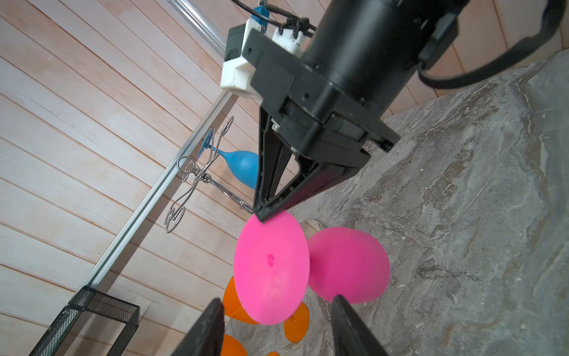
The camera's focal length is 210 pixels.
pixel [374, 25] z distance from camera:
9.4 centimeters.
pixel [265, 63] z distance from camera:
10.3 centimeters.
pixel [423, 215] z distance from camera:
38.3 centimeters.
